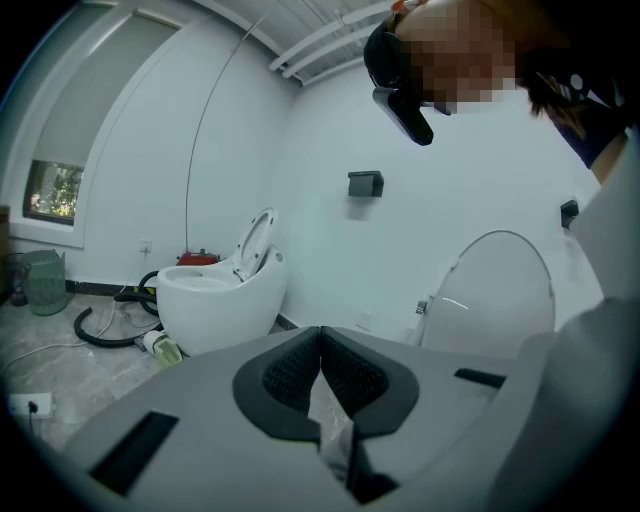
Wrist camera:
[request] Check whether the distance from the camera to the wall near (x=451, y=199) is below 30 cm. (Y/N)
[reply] N
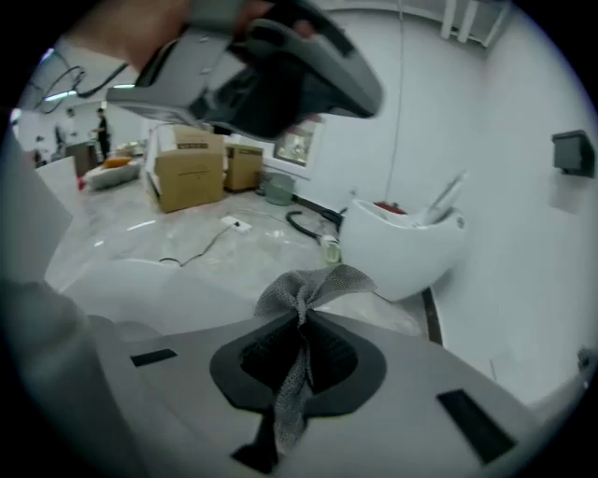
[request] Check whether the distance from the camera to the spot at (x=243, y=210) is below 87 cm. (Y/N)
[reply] N
